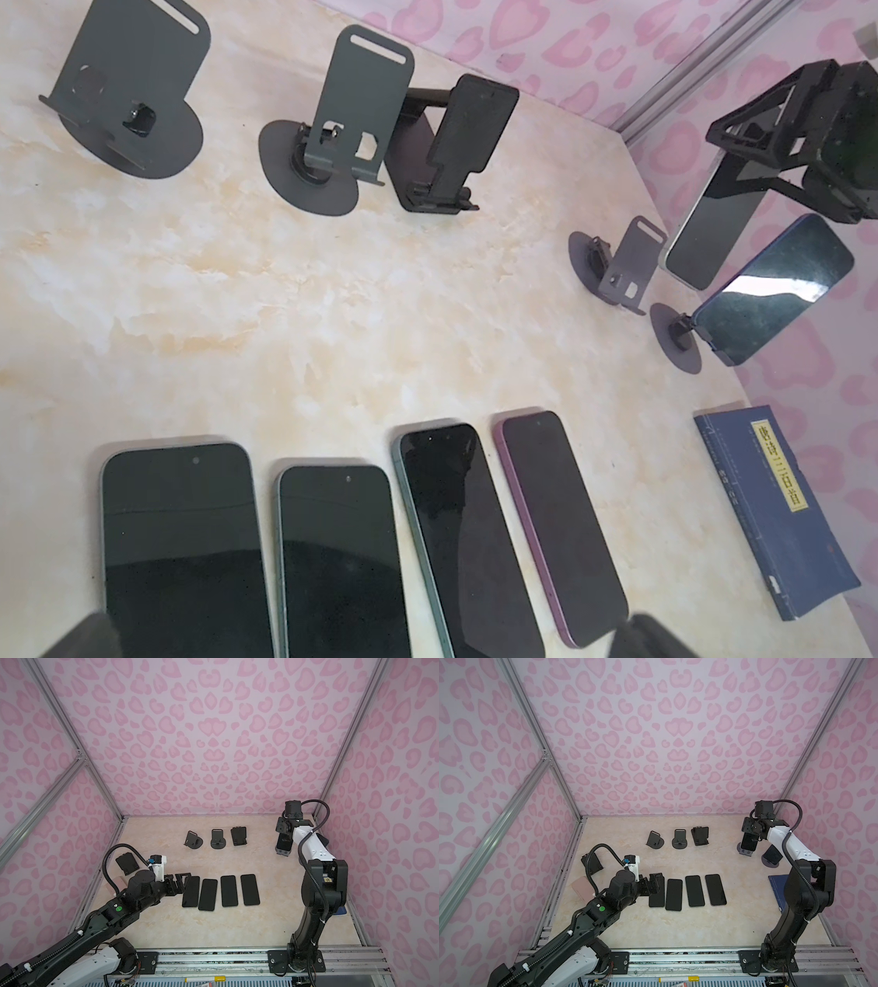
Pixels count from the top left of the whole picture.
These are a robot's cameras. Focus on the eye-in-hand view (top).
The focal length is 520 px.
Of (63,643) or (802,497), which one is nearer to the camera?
(63,643)

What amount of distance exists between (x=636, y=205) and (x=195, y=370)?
644mm

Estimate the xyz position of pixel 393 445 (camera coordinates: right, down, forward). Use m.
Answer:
(-0.031, 0.070, 0.329)

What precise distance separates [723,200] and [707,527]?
10.81 inches

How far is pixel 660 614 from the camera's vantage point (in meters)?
0.42

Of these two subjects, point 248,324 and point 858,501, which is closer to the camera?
point 248,324

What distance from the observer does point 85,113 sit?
265 millimetres

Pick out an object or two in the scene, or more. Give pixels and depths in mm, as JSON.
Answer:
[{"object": "blue book", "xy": [776, 511], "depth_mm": 584}, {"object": "phone", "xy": [716, 219], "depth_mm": 497}]

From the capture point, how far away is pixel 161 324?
0.27m

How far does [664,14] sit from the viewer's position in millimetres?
714

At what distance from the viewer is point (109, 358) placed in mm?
246

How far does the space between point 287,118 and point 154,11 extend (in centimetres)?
14.7

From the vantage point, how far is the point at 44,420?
21.6 cm

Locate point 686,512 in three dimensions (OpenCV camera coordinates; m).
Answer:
(0.218, 0.157, 0.504)

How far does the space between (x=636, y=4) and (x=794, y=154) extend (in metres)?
0.37

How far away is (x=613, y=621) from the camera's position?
378 mm

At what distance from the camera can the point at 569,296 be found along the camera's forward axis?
0.55 meters

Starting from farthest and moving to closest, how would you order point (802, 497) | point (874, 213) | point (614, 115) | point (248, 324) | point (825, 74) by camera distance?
point (614, 115)
point (802, 497)
point (874, 213)
point (825, 74)
point (248, 324)
